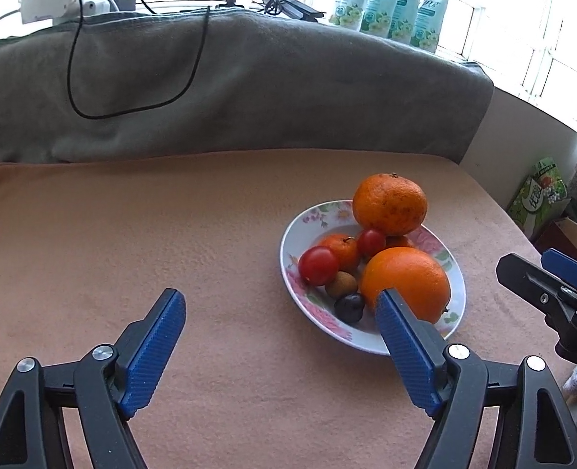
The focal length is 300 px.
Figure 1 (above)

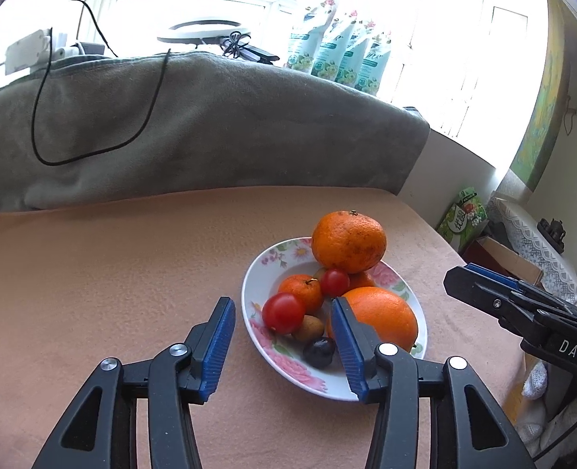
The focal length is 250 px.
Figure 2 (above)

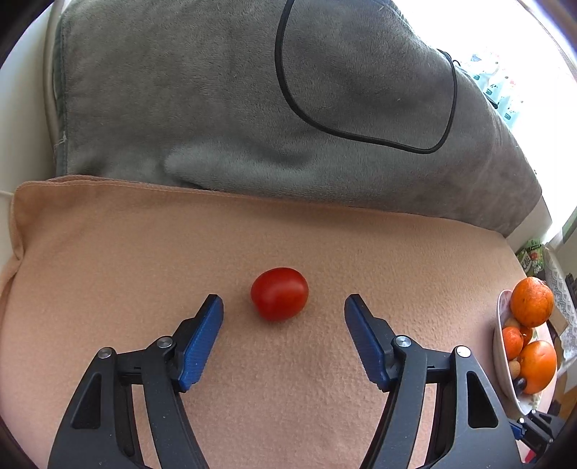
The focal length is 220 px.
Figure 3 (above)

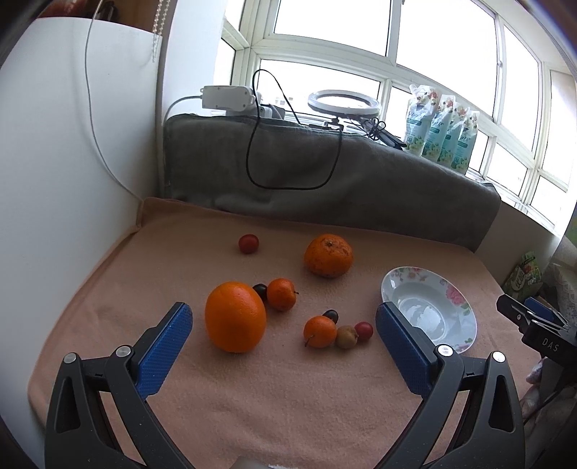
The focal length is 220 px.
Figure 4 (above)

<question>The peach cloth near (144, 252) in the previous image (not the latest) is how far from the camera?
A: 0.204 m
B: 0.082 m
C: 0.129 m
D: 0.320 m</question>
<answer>C: 0.129 m</answer>
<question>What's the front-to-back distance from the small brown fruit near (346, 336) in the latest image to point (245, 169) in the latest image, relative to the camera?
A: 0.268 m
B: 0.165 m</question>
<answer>B: 0.165 m</answer>
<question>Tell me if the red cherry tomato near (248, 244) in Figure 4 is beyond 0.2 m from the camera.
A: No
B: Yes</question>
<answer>B: Yes</answer>
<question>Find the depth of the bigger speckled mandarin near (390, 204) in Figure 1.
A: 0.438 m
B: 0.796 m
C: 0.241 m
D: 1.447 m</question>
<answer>C: 0.241 m</answer>
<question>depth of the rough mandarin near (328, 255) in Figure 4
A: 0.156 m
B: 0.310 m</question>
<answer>B: 0.310 m</answer>
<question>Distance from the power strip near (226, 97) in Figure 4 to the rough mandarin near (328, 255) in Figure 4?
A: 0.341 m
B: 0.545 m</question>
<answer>A: 0.341 m</answer>
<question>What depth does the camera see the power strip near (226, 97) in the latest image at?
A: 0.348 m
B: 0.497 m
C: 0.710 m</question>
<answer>A: 0.348 m</answer>
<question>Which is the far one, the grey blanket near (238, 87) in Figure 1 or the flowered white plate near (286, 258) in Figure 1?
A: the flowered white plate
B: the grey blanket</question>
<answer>B: the grey blanket</answer>
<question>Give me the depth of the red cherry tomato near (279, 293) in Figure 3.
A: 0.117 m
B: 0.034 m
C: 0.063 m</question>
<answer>A: 0.117 m</answer>
